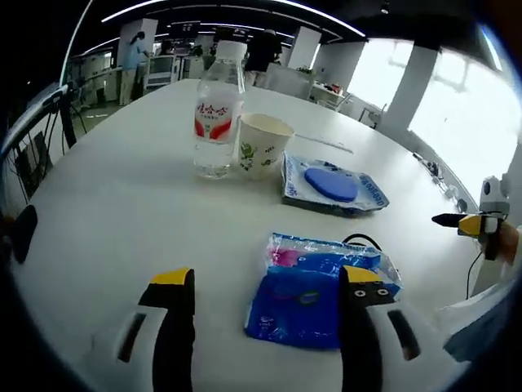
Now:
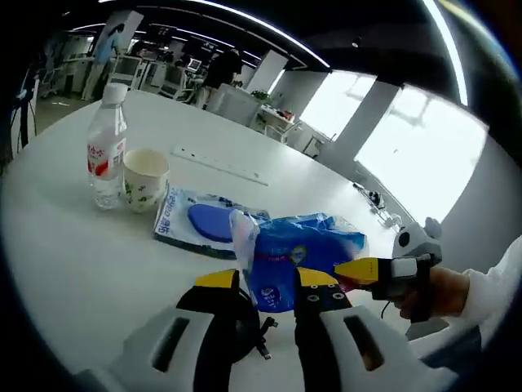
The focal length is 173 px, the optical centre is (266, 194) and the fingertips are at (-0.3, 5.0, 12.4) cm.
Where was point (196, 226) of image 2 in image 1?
[318, 188]
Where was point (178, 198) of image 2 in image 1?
[292, 163]
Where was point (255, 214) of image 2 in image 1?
[358, 177]
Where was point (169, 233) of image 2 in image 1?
[298, 196]
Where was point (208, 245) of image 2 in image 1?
[336, 204]
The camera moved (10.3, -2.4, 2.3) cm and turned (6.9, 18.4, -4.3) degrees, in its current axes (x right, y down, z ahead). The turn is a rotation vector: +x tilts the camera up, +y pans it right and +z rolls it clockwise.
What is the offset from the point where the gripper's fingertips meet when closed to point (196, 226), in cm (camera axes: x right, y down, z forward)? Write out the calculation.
In image 1: (318, 188)
Lens distortion: too large to triangulate
Estimated depth ≈ 25.1 cm
Right of the camera ≈ -11.0 cm
Down from the camera ≈ 5.0 cm
From the fingertips = (right, down, depth) - fingertips = (-11.0, 5.0, 25.1) - (-0.3, 5.0, 12.4) = (-10.7, 0.0, 12.7) cm
Between the fingers? no
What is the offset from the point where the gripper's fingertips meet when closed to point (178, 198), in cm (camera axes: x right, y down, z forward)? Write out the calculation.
In image 1: (292, 163)
Lens distortion: too large to triangulate
Estimated depth ≈ 26.7 cm
Right of the camera ≈ -15.0 cm
Down from the camera ≈ 0.6 cm
From the fingertips = (right, down, depth) - fingertips = (-15.0, 0.6, 26.7) - (-0.3, 5.0, 12.4) = (-14.7, -4.4, 14.3) cm
Between the fingers? no
